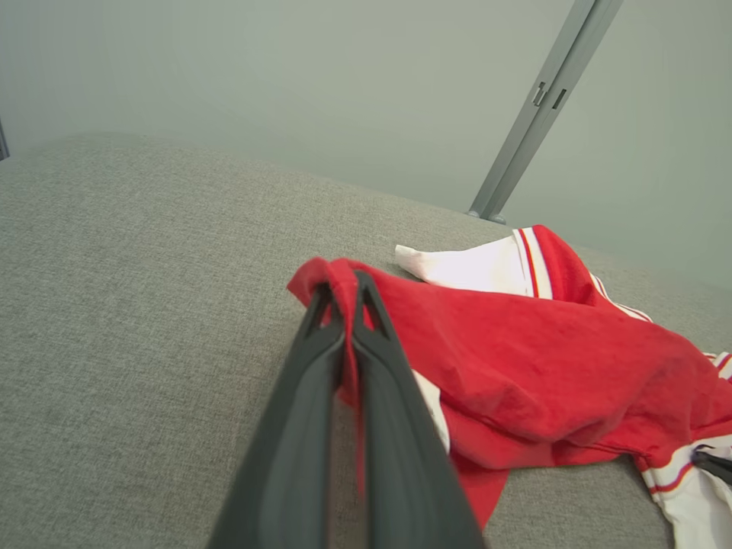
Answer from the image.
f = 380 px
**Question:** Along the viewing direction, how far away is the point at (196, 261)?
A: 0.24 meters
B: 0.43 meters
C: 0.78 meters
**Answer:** A: 0.24 meters

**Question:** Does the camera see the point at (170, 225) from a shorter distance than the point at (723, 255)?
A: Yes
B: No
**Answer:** A: Yes

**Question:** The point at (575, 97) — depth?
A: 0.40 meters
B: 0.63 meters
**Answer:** B: 0.63 meters

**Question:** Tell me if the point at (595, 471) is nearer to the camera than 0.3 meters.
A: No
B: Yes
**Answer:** B: Yes

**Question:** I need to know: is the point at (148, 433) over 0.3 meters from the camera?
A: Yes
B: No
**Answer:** B: No

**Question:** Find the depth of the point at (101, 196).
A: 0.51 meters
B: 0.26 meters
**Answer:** B: 0.26 meters

